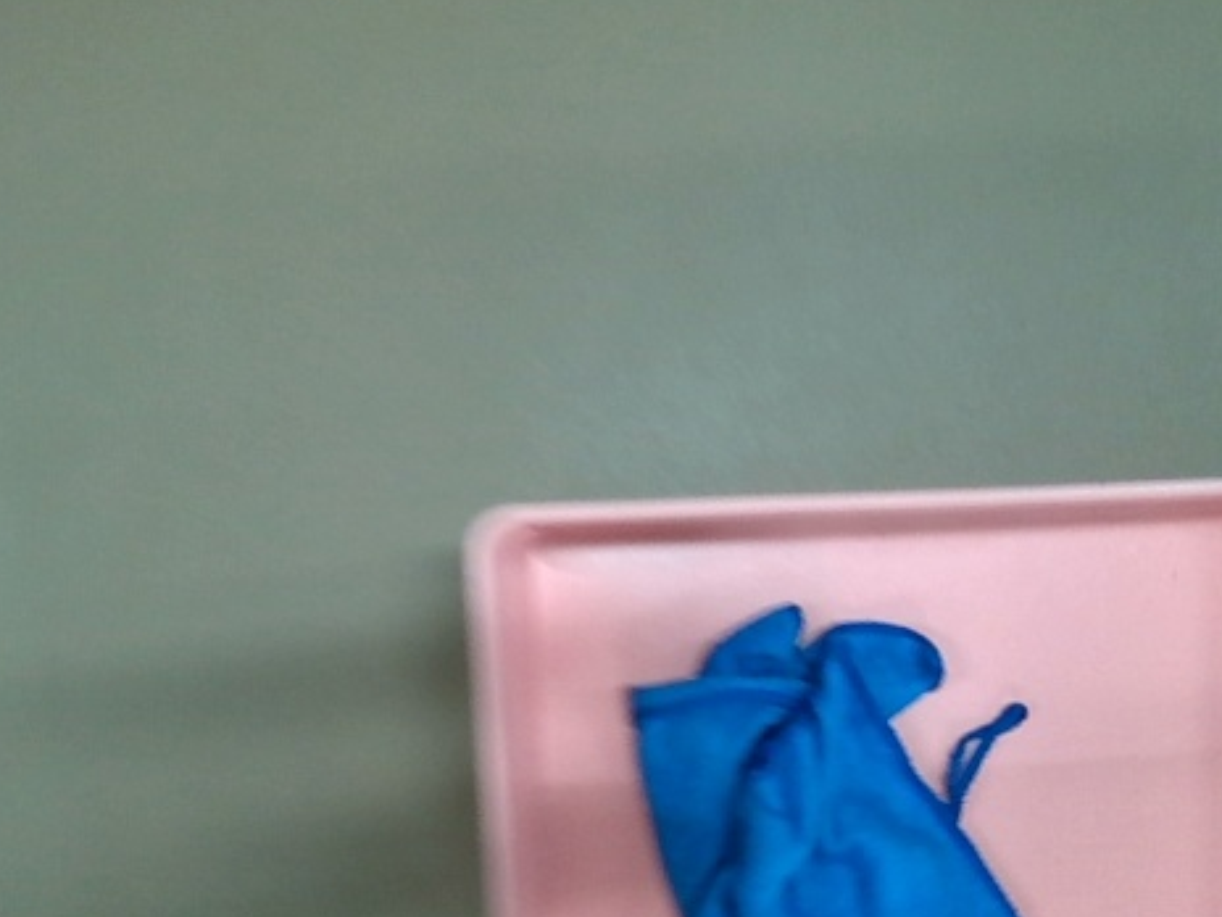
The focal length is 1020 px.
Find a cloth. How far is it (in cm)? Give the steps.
Pixel: (817, 857)
Opposite edges: (680, 903), (1025, 711)
Span in the image = √((1025 - 680)² + (903 - 711)²) = 395 px
Real span ≈ 16.0 cm
Depth = focal length × real span / span in the image = 1020 × 16.0 / 395 = 41.3 cm
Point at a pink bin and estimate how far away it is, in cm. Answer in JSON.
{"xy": [1220, 820], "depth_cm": 42.2}
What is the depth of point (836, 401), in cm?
40.3
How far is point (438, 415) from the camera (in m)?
0.399
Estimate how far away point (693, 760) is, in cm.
40.1
